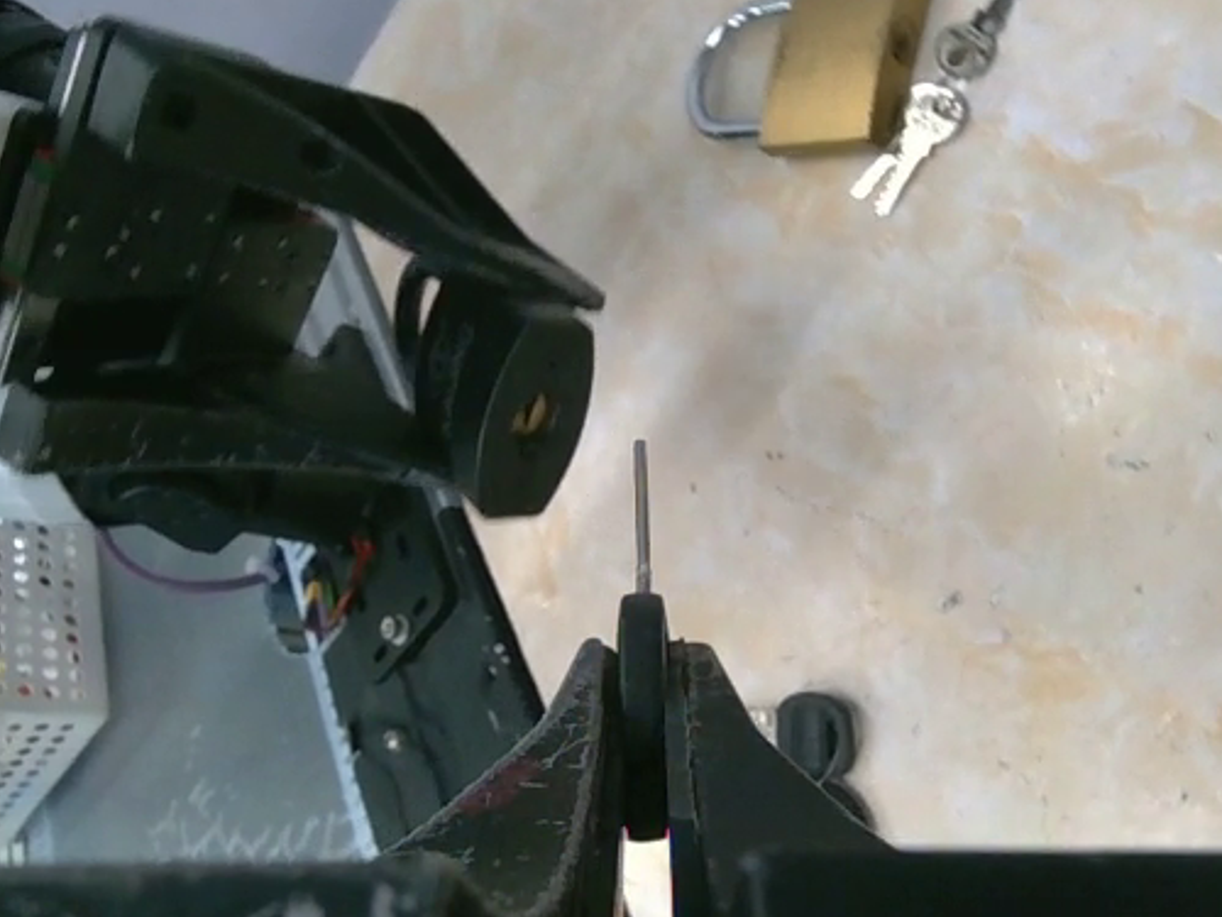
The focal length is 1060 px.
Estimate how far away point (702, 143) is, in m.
0.42
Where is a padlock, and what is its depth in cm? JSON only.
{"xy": [851, 11], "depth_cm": 35.4}
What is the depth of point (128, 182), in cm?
21.1
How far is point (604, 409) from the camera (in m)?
0.43
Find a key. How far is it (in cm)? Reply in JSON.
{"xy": [937, 108], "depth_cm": 34.2}
